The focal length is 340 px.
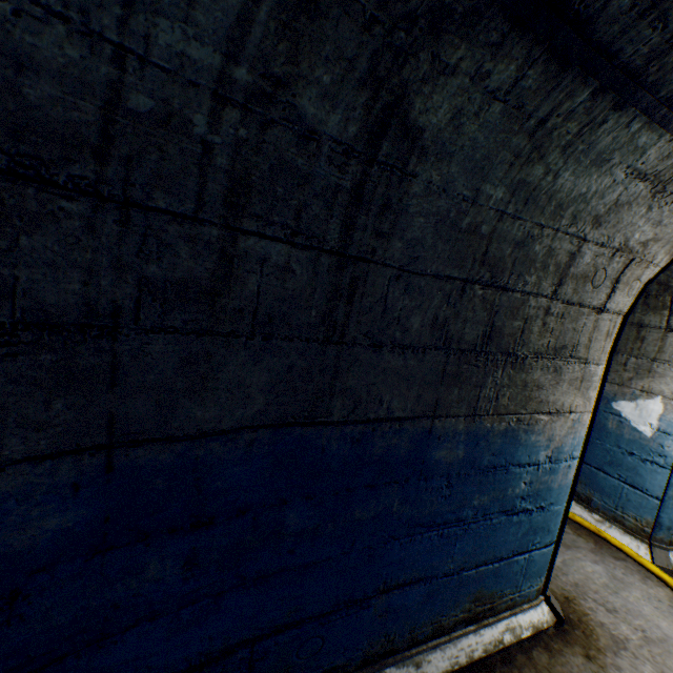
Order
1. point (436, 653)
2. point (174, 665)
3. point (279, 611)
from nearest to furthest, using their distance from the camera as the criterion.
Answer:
point (174, 665) < point (279, 611) < point (436, 653)

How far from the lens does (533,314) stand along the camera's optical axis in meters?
1.80

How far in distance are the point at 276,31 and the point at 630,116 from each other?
1299 millimetres

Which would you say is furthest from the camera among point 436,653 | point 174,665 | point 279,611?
point 436,653

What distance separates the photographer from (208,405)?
111 centimetres

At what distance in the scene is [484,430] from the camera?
1.84 metres

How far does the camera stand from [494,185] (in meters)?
1.37

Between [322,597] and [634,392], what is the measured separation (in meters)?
3.82

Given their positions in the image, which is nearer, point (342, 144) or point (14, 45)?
point (14, 45)

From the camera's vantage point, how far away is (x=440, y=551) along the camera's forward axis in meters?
1.88

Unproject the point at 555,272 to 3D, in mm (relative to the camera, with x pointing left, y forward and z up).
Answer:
(-1147, 1760, 333)

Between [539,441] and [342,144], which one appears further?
[539,441]

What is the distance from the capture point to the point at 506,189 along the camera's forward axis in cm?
140

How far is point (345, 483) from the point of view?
1494mm

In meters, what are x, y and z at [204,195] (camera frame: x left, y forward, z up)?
(0.37, 0.95, 0.40)

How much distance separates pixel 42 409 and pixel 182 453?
0.40m

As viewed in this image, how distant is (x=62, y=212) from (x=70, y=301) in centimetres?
21

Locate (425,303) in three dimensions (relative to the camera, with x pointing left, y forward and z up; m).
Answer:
(-0.39, 1.49, 0.15)

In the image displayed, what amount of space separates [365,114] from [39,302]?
1.03 m

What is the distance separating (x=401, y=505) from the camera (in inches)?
66.4

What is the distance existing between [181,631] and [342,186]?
1694 millimetres

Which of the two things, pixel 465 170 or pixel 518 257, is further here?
pixel 518 257

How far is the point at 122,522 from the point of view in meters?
1.03
